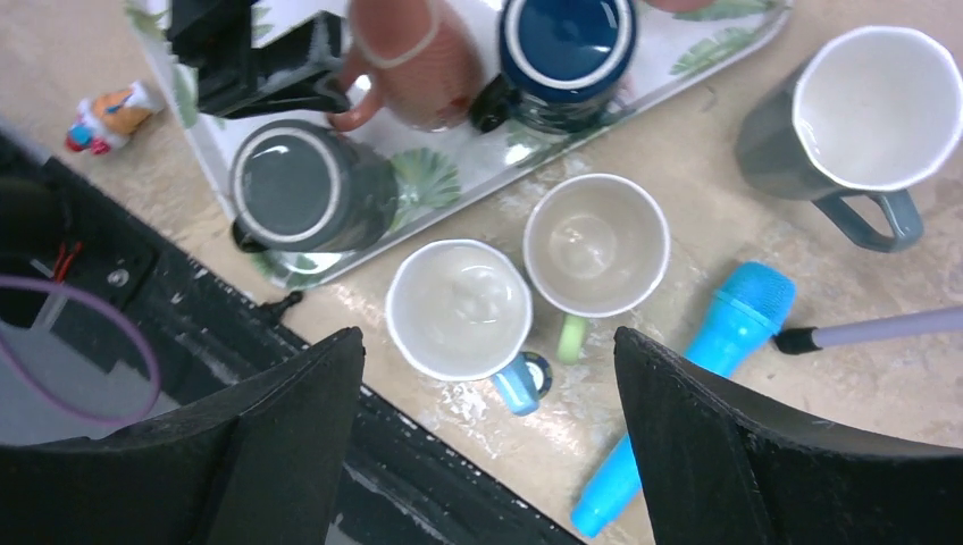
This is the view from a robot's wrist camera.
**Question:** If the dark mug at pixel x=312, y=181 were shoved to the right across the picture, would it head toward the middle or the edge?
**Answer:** The middle

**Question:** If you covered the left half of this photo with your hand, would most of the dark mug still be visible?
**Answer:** No

